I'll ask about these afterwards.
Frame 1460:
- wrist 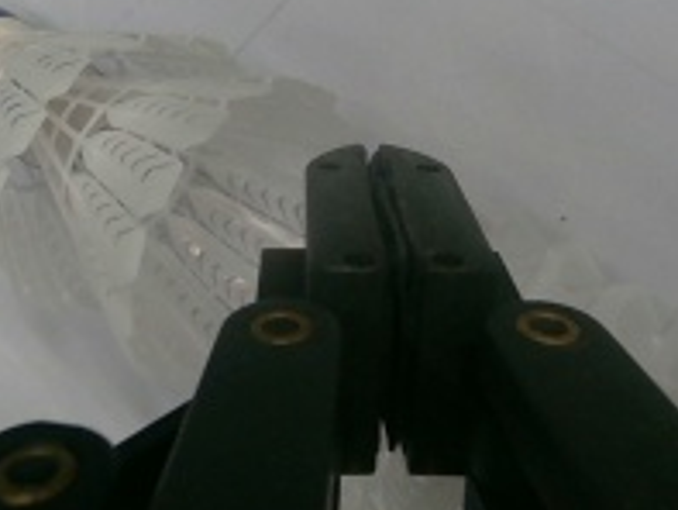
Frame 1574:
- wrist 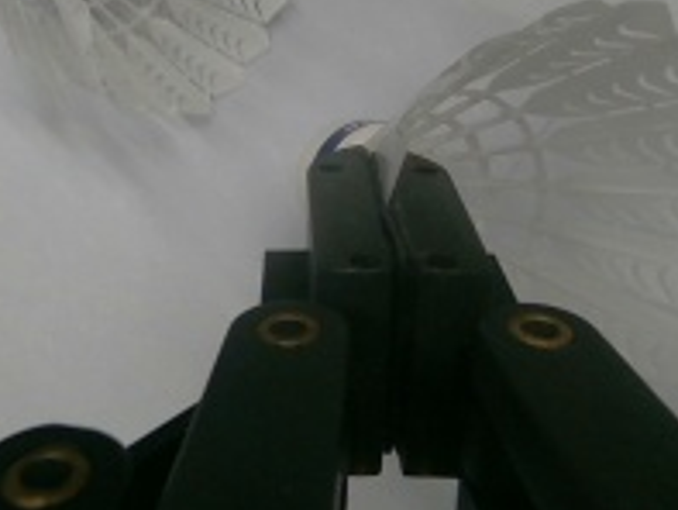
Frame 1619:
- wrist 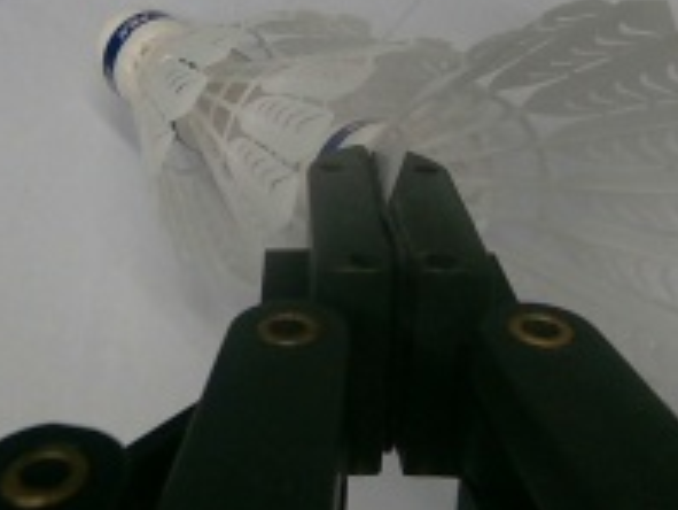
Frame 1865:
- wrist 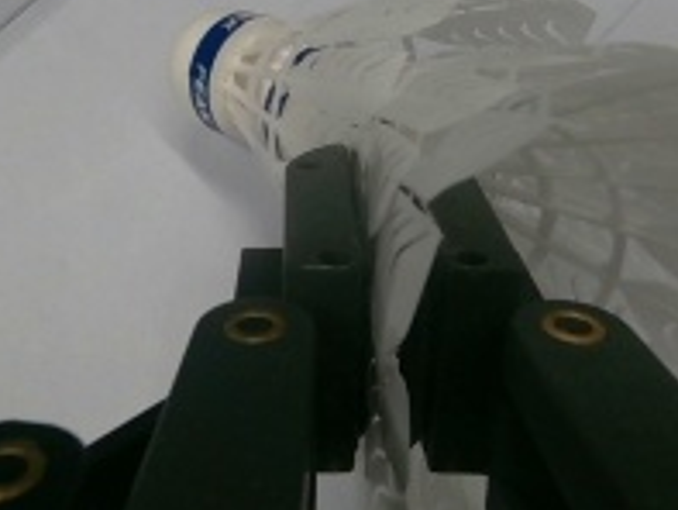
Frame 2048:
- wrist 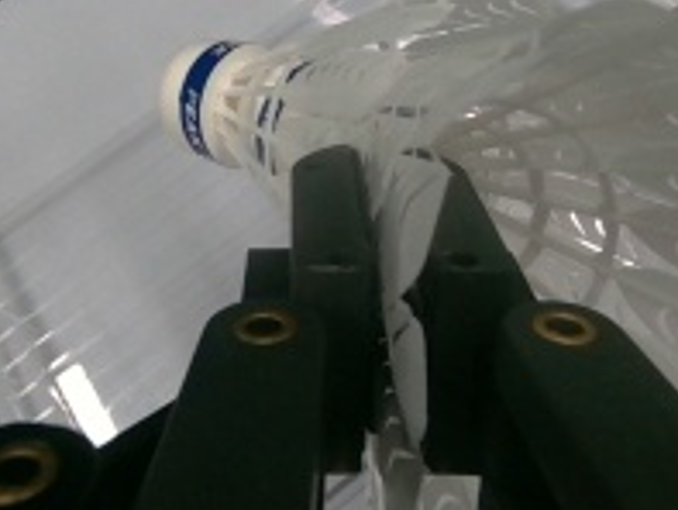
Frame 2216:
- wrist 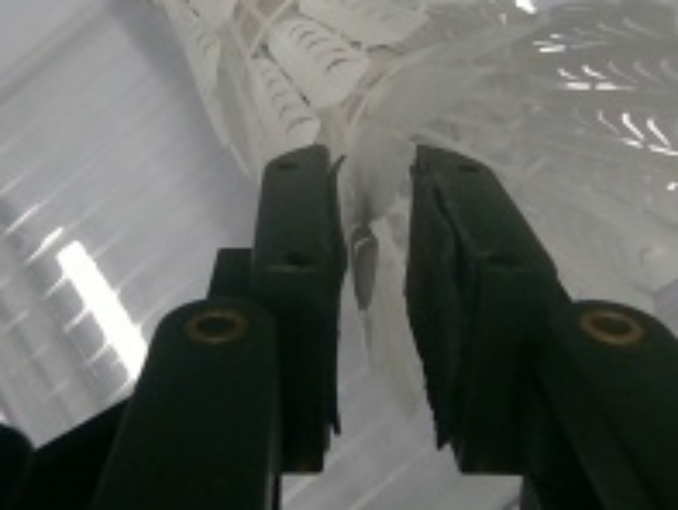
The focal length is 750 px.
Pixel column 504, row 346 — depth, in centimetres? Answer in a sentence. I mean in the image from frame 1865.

The photo places pixel column 504, row 346 at a depth of 8.0 cm.

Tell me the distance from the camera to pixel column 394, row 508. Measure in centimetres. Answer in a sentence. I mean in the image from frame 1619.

The photo places pixel column 394, row 508 at a depth of 16.1 cm.

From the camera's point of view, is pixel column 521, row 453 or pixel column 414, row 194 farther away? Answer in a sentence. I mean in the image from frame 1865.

Between pixel column 414, row 194 and pixel column 521, row 453, the object deeper in the scene is pixel column 414, row 194.

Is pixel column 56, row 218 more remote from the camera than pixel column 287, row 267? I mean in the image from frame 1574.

yes

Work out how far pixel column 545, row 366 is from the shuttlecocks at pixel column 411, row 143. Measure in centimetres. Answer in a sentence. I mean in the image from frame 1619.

From pixel column 545, row 366 to the shuttlecocks at pixel column 411, row 143 it is 6.0 cm.

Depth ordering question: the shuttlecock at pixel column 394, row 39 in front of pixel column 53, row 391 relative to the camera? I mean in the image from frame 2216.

yes

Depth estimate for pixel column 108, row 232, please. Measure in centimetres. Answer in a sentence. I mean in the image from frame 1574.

Measured from the camera, pixel column 108, row 232 is 18.7 cm away.

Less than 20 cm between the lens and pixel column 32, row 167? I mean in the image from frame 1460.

yes

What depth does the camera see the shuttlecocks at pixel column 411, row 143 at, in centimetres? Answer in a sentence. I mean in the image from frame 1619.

The camera is separated from the shuttlecocks at pixel column 411, row 143 by 12.2 cm.

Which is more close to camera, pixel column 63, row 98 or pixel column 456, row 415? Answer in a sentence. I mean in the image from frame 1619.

Between pixel column 63, row 98 and pixel column 456, row 415, the lens is nearest to pixel column 456, row 415.

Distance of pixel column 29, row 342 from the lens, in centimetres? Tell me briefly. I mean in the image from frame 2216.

The scene depth at pixel column 29, row 342 is 18.4 cm.

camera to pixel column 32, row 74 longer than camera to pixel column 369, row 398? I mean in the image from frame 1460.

yes

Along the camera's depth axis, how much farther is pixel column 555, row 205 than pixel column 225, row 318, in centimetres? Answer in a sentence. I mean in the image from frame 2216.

Along the depth axis, pixel column 555, row 205 lies beyond pixel column 225, row 318 by 6.3 cm.

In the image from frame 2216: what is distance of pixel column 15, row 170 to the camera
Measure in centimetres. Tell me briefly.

Pixel column 15, row 170 is at a depth of 19.5 cm.

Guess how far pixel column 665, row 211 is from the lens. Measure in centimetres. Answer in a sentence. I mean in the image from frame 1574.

The camera is separated from pixel column 665, row 211 by 14.7 cm.

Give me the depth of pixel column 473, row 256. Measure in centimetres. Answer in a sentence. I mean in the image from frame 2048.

The distance from the camera to pixel column 473, row 256 is 8.2 cm.

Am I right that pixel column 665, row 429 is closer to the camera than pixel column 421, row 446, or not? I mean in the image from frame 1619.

yes

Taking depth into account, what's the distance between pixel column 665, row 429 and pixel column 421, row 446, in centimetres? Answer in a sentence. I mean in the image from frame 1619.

As the crow flies, pixel column 665, row 429 to pixel column 421, row 446 is 3.0 cm.

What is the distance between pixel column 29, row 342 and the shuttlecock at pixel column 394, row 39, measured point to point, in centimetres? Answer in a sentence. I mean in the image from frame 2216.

A straight line from pixel column 29, row 342 to the shuttlecock at pixel column 394, row 39 would be 12.2 cm long.

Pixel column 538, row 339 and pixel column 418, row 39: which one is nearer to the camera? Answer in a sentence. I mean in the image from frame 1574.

In the comparison between pixel column 538, row 339 and pixel column 418, row 39, the closer to the camera is pixel column 538, row 339.

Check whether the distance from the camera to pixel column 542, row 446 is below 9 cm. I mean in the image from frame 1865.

yes

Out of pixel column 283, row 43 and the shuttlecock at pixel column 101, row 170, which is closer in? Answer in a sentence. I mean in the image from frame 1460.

Of pixel column 283, row 43 and the shuttlecock at pixel column 101, row 170, the one in front from the camera's view is the shuttlecock at pixel column 101, row 170.

